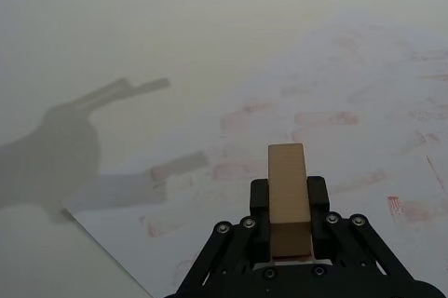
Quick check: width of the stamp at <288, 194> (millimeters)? 18 mm
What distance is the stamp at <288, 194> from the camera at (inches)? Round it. 7 in
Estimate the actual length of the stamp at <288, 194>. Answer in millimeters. 53 mm
